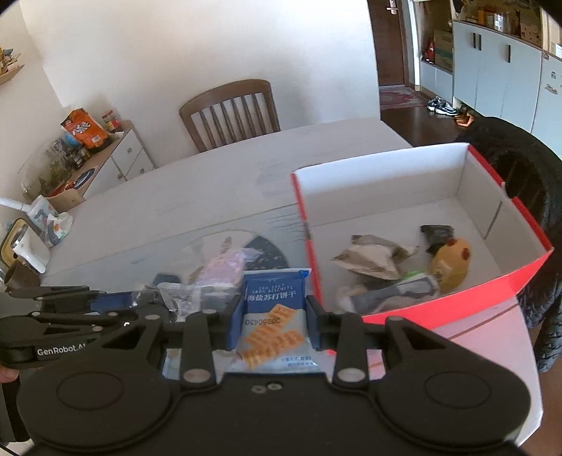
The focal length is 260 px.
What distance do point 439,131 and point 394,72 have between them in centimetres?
113.7

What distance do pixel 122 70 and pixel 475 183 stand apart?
54.42 inches

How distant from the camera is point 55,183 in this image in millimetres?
814

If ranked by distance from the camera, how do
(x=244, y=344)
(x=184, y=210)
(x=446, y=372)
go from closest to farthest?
(x=446, y=372), (x=244, y=344), (x=184, y=210)

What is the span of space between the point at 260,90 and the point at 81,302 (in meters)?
1.130

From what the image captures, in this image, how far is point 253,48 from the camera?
94.3 cm

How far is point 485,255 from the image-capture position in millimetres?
290

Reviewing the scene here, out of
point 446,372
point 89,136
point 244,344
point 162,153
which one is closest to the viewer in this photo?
point 446,372

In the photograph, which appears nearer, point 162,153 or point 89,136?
point 89,136

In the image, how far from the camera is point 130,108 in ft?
3.450

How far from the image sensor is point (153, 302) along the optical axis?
7.54 inches

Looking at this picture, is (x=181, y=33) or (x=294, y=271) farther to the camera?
(x=181, y=33)

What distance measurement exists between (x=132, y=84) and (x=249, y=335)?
1340 millimetres

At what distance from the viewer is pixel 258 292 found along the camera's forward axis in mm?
147

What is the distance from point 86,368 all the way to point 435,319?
280 millimetres

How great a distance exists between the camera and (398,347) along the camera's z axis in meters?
0.067

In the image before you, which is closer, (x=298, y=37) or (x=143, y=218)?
(x=143, y=218)

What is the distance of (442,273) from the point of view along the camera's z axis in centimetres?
25.2

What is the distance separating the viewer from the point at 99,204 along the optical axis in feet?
2.220

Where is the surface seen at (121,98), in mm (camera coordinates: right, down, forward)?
(-763, -709, 998)

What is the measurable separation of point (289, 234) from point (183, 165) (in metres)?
0.412

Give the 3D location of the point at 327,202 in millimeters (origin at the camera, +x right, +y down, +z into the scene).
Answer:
(75, -54, 368)

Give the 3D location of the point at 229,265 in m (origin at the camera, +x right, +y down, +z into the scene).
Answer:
(-0.060, 0.032, 0.341)
